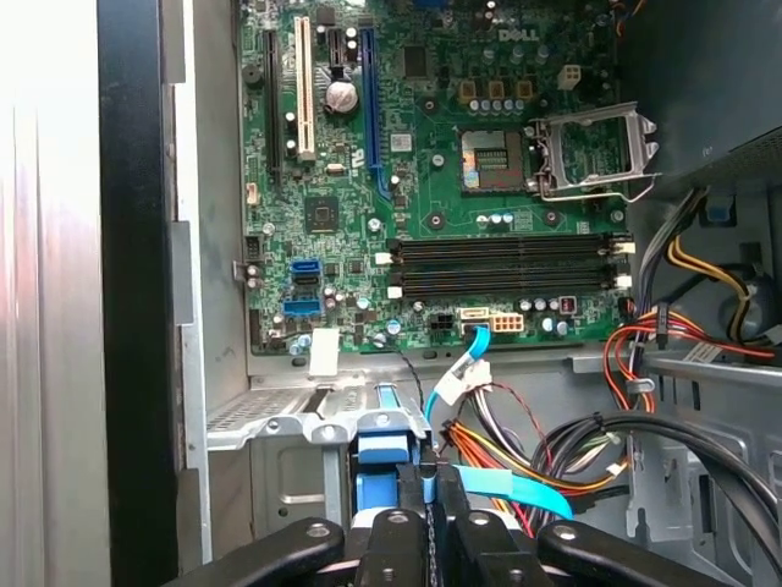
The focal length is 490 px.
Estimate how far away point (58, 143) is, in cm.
31.4
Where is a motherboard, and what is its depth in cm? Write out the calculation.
Pixel: (441, 168)
Edge pixels: (245, 177), (642, 169)
Span in the image = sqrt((642 - 245)^2 + (177 - 169)^2) = 397 px
Real span ≈ 24.4 cm
Depth = focal length * real span / span in the image = 490 * 24.4 / 397 = 30.1 cm
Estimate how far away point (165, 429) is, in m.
0.142
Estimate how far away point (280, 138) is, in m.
0.304
